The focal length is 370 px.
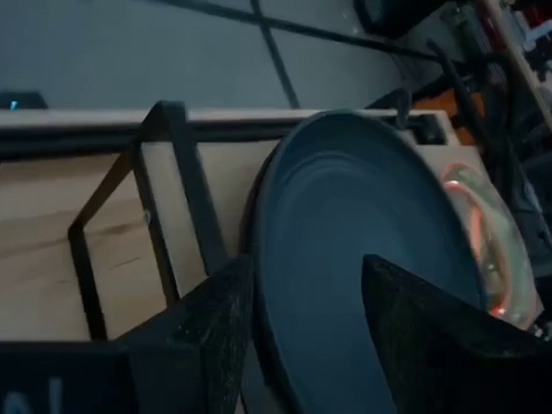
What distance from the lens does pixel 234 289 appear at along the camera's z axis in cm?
8.1

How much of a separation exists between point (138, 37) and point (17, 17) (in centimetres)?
38.7

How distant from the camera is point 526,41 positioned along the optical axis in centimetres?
266.8

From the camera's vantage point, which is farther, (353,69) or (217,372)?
(353,69)

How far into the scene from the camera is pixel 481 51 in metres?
2.869

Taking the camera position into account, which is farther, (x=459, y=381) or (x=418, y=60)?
(x=418, y=60)

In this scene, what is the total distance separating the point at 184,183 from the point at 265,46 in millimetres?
1914

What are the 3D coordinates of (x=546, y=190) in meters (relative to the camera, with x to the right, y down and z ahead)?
(1.862, -0.114, 2.517)

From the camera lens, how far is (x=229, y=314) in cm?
7.3

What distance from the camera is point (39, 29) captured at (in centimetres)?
118.3

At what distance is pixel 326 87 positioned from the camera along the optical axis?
83.09 inches

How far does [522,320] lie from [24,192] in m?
0.437

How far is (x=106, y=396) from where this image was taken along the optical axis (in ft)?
0.115

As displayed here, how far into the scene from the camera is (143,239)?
31.4cm

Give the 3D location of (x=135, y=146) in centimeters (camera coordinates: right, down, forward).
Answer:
(-6.6, -2.8, 17.6)

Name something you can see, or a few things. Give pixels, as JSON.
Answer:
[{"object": "black plate", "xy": [369, 207]}]

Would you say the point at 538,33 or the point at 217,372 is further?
the point at 538,33

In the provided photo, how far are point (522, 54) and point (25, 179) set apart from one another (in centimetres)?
310.3
